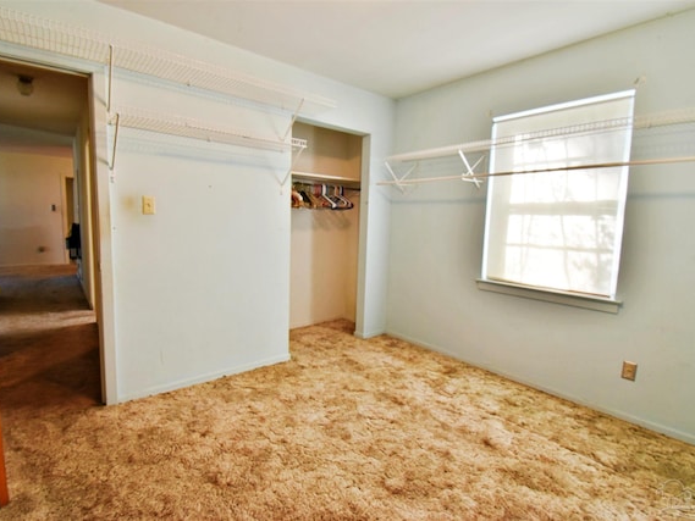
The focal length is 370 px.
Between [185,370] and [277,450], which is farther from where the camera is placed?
[185,370]

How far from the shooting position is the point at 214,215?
256cm

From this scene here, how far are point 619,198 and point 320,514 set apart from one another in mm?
2389

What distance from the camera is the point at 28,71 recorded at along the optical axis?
8.34ft

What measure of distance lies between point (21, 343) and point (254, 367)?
220 centimetres

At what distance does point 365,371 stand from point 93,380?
1964mm

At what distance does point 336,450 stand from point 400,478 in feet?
1.15

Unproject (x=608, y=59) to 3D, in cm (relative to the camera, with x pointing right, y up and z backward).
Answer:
(160, 123, -233)

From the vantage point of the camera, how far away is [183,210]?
2.42 meters

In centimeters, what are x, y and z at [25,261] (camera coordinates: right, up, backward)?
(-651, -2, -720)

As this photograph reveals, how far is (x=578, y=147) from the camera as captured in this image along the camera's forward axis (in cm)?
245

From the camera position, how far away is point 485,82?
2950 millimetres

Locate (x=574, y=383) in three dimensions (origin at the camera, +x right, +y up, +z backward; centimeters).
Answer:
(152, -83, -255)

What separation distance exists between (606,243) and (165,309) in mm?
2845

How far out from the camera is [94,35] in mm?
1846

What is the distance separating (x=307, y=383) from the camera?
2.64 m

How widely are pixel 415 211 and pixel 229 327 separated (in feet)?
6.43

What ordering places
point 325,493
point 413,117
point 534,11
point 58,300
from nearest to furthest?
point 325,493 → point 534,11 → point 413,117 → point 58,300

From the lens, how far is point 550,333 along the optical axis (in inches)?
105

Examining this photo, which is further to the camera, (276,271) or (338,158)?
(338,158)

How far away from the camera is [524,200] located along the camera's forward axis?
9.07 feet

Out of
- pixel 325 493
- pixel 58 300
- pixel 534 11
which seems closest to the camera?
pixel 325 493

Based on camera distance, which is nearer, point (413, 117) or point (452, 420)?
point (452, 420)
